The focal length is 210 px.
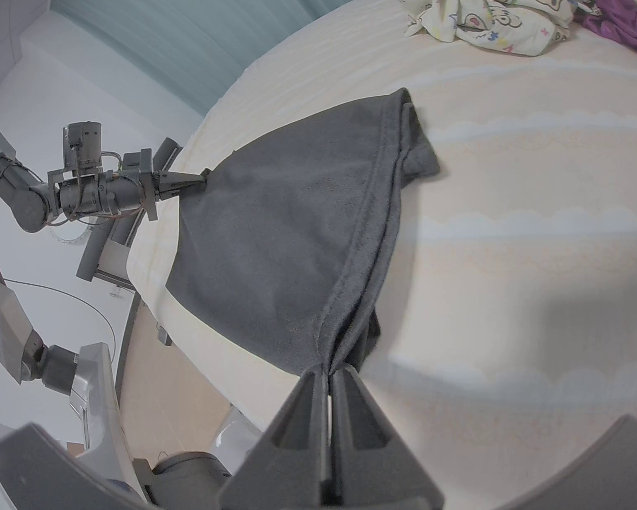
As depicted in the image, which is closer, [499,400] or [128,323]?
[499,400]

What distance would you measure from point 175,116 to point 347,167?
106.24 inches

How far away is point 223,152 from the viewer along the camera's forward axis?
16.08 inches

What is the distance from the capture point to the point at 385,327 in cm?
10.4

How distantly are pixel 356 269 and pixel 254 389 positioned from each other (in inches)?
4.56

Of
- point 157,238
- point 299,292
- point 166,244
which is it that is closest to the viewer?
point 299,292

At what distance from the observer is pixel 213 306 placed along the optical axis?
182 mm

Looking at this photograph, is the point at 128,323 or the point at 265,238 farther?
the point at 128,323

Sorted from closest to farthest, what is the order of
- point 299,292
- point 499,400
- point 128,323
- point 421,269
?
point 499,400 < point 421,269 < point 299,292 < point 128,323

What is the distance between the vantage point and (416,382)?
0.085 m

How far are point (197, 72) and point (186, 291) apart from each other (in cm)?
231.6

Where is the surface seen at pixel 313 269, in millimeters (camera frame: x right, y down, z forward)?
(-3, 9, 130)

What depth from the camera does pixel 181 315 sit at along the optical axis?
0.245 meters

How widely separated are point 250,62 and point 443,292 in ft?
6.866

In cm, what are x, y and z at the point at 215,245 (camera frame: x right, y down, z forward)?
(-10.5, -1.0, 20.7)

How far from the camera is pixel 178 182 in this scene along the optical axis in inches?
10.66

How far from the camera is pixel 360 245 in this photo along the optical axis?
11.4 cm

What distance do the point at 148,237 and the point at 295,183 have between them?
0.650 metres

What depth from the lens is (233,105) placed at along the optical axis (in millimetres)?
625

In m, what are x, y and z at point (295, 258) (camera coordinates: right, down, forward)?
(-0.015, 0.003, 0.141)

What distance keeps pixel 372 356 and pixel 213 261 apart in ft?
0.557

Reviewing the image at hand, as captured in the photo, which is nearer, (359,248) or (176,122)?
(359,248)

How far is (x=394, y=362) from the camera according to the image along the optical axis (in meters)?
0.095
